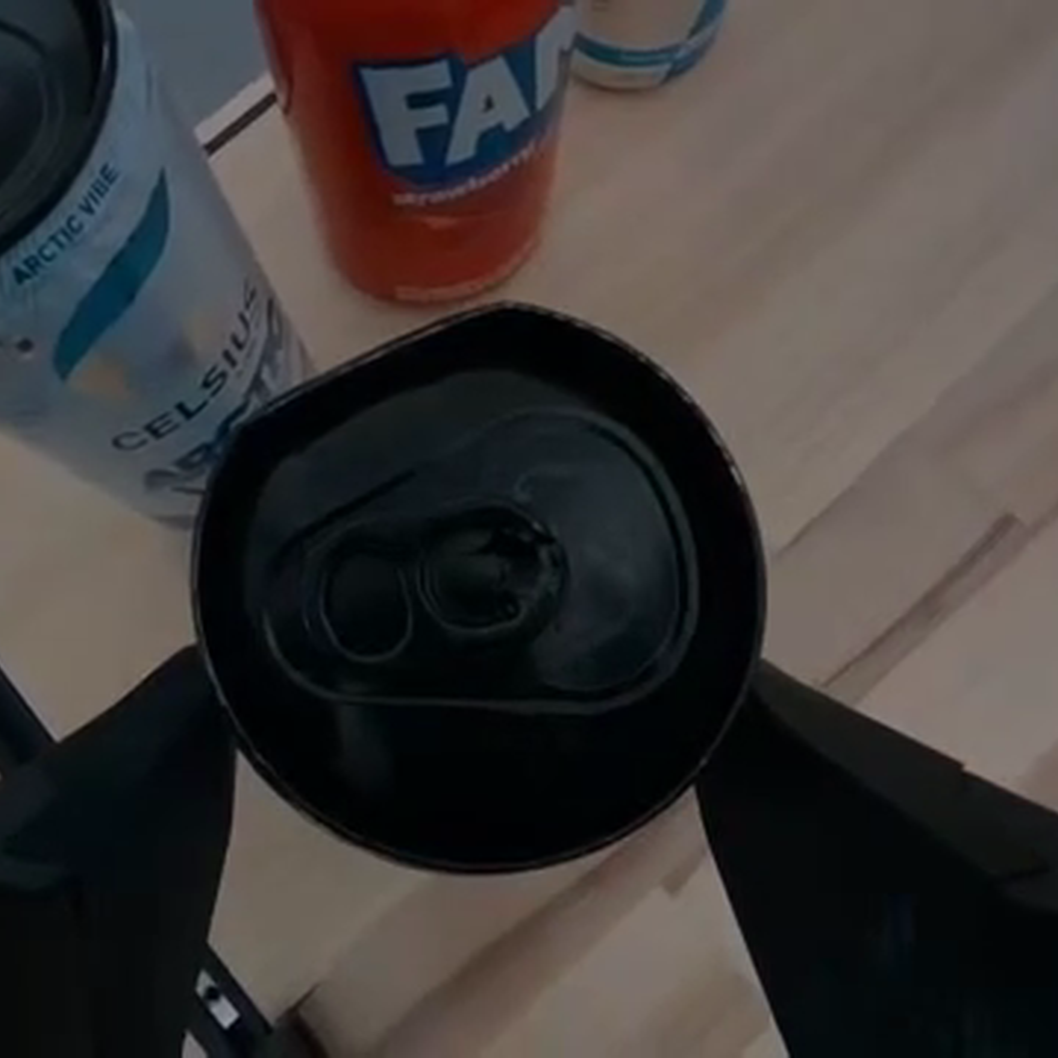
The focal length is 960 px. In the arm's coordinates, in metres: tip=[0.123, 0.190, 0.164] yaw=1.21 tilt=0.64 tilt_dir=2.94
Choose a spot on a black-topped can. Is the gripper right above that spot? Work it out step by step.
Black-topped can: at (477, 615)
Spot straight below the gripper: (488, 704)
Error right in the image: about 0.001 m
Error up in the image: about 0.007 m
Image right, in the arm's axes = (cos(yaw), sin(yaw)) = (cos(1.21), sin(1.21)) = (0.353, 0.936)
Image up, in the arm's axes = (-sin(yaw), cos(yaw)) = (-0.936, 0.353)
Move = error right * image right + error up * image up = 0.001 * (0.353, 0.936) + 0.007 * (-0.936, 0.353) = (-0.006, 0.003) m
Goal = tip + move = (0.123, 0.190) + (-0.006, 0.003) = (0.117, 0.193) m
Distance to move = sqrt((-0.006)^2 + 0.003^2) = 0.007 m
Lined up (within 0.02 m)? 0.007 < 0.02, so yes
